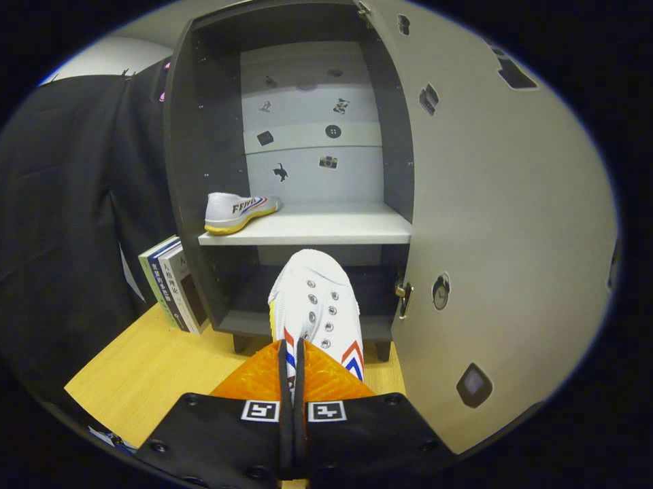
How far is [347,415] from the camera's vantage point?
0.186 ft

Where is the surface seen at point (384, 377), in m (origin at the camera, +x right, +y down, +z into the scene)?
(0.119, 0.281, 0.336)

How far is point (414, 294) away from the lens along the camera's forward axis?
27.4 centimetres

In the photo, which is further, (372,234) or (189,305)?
(189,305)

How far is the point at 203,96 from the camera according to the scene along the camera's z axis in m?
0.279

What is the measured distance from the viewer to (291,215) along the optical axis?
1.385 ft

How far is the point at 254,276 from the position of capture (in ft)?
1.681

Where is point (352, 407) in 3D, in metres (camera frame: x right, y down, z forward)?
(0.013, 0.070, 0.062)

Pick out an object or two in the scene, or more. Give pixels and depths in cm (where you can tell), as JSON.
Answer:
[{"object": "white shoe", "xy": [316, 309]}, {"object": "shoe cabinet", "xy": [188, 170], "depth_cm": 28.2}, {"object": "bench", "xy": [147, 373], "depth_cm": 28.7}, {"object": "door", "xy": [501, 224]}]

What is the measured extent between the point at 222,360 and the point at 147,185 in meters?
0.729

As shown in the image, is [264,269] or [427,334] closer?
[427,334]

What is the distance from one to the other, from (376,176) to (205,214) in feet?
1.330

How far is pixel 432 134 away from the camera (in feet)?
0.635

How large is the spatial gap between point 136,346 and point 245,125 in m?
0.730

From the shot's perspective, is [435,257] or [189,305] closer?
[435,257]

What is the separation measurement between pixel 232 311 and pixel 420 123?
1.512 ft

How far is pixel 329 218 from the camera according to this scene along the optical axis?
1.278ft

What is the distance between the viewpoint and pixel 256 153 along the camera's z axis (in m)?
0.504
